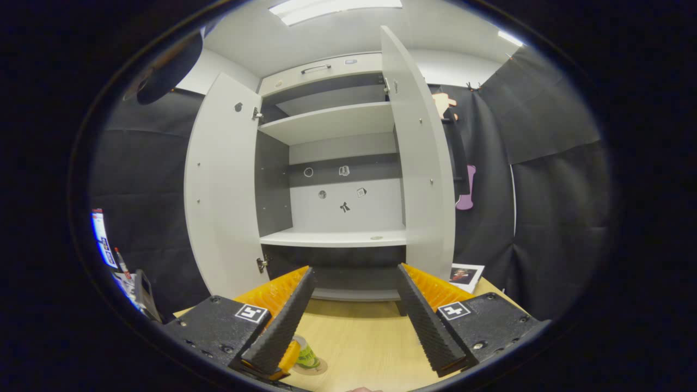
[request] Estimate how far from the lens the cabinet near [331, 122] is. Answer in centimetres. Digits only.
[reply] 55.5
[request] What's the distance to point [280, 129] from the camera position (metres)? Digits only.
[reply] 0.553
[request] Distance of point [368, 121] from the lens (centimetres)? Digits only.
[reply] 57.2
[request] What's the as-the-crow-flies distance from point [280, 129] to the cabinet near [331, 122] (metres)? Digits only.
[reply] 0.191
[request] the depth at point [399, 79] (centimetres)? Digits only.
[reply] 26.2
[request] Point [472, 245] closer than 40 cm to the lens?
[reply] no
